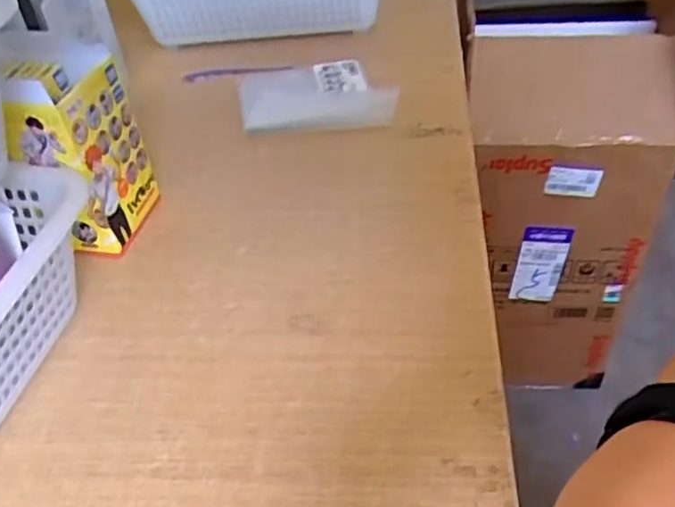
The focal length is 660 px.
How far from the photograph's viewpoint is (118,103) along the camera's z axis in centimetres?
54.3

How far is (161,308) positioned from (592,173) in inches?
27.37

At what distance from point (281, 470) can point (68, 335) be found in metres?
0.208

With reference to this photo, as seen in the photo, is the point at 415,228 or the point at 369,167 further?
the point at 369,167

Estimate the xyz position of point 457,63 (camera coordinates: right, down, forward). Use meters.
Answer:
(0.146, -0.228, 0.818)

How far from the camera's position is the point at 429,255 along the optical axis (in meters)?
0.539

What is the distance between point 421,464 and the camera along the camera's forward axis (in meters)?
0.392

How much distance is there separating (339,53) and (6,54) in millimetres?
405

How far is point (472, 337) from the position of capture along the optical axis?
0.470 meters

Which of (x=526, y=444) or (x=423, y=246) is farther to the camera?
(x=526, y=444)

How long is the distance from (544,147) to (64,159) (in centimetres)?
67.3

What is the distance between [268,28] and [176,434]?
22.77 inches

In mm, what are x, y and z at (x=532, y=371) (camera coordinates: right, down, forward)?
(379, 230, 1259)

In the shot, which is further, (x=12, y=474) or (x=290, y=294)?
(x=290, y=294)

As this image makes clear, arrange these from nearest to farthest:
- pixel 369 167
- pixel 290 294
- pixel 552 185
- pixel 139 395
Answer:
pixel 139 395 → pixel 290 294 → pixel 369 167 → pixel 552 185

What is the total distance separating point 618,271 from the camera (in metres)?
1.072

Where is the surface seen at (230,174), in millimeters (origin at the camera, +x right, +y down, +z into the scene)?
(-105, -76, 656)

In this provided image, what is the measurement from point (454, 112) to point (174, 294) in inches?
13.91

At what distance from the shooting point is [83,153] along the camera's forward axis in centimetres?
50.1

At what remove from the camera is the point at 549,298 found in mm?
1124

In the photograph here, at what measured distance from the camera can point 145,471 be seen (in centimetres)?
40.2

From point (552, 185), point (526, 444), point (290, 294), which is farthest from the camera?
point (526, 444)

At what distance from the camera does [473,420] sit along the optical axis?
41.3 cm
